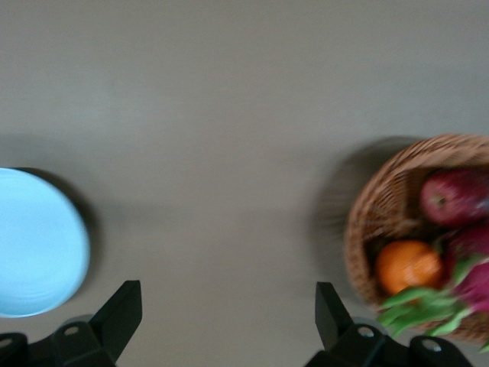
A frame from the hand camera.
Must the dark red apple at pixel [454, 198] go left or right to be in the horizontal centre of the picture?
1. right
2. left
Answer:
2. left
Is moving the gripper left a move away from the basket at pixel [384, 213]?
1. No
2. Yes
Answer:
2. Yes
